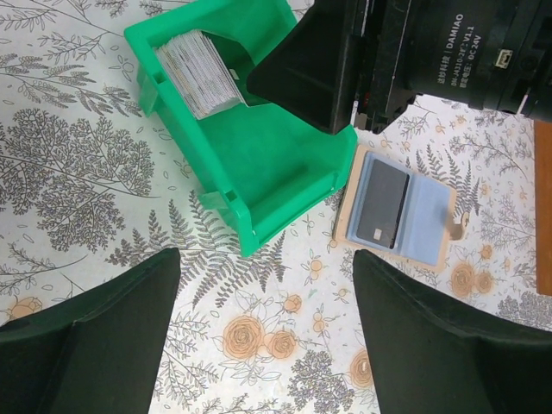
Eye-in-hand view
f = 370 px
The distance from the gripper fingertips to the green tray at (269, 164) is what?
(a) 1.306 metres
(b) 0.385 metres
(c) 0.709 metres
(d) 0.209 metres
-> d
